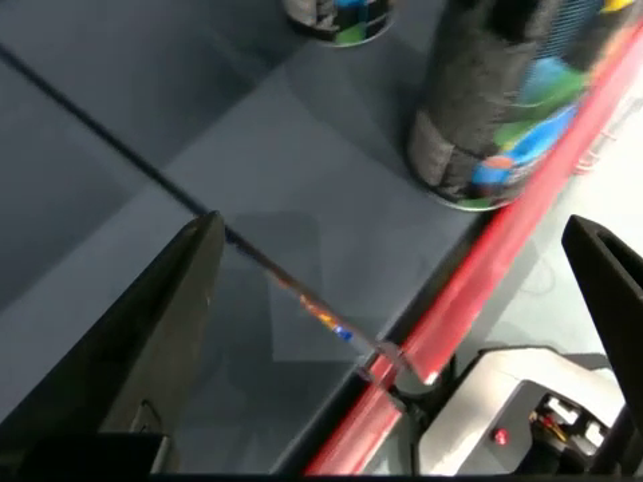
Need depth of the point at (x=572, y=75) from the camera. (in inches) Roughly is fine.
6in
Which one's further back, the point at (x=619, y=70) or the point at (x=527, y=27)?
The point at (x=619, y=70)
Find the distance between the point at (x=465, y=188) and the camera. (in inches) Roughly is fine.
8in
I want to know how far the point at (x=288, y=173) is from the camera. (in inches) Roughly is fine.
9in
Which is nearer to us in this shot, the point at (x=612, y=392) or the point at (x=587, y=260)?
The point at (x=587, y=260)
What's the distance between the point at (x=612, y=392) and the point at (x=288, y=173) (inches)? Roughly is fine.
38in
